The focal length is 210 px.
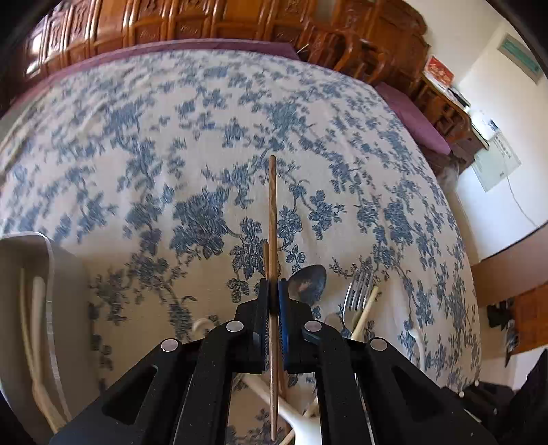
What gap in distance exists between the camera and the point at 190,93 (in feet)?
0.811

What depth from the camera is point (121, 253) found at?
0.143 metres

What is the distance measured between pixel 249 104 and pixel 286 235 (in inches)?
8.07

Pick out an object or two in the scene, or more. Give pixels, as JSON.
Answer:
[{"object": "grey-white tray", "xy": [51, 308]}, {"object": "brown wooden chopstick", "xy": [272, 219]}]

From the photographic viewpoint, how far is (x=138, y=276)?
0.459ft

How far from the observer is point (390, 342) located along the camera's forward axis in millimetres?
169

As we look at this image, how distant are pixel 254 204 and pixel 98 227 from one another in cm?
15.3

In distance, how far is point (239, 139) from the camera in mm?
225

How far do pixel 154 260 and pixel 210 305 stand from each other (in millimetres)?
58

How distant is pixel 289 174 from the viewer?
220 mm

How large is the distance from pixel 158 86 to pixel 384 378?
41.1cm

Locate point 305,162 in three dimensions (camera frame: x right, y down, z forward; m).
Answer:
(0.037, -0.082, 0.234)

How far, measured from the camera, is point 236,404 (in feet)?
0.389

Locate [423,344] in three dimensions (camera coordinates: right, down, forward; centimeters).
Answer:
(17.6, 13.1, 17.5)

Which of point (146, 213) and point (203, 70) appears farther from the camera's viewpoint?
point (203, 70)

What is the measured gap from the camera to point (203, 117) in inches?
9.00

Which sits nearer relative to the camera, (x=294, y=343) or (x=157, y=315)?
(x=294, y=343)

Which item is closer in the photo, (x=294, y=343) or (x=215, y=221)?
(x=294, y=343)
